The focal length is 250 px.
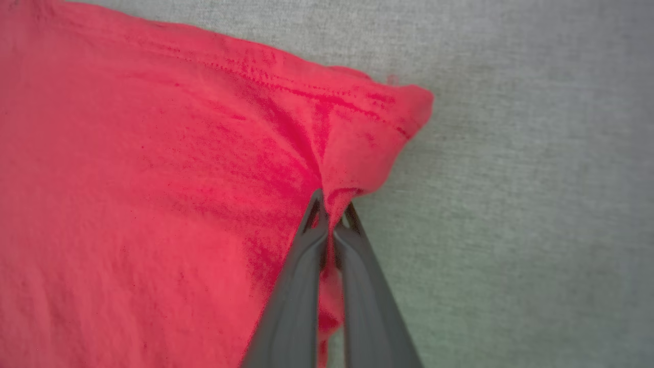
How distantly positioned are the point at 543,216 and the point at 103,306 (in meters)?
0.23

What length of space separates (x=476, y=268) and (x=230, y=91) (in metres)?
0.14

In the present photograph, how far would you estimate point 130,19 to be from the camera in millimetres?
136

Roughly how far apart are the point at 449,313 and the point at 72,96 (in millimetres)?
237

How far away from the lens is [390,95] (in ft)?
0.37

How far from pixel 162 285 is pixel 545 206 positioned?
0.19 meters

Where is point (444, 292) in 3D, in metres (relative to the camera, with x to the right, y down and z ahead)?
(0.055, 0.051, 0.112)

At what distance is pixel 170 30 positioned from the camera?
0.13m

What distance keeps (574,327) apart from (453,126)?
0.359 ft

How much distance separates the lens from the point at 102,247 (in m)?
0.14

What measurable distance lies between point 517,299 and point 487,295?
0.01m

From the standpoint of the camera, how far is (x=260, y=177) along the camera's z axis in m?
0.12

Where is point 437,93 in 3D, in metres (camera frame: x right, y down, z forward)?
(0.052, -0.040, 0.114)

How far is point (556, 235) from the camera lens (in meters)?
0.11

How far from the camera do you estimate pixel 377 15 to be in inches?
4.70

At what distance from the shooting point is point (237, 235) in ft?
0.40

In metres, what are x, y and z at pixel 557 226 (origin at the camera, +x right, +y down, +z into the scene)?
(0.105, 0.021, 0.108)

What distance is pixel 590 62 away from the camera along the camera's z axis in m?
0.11
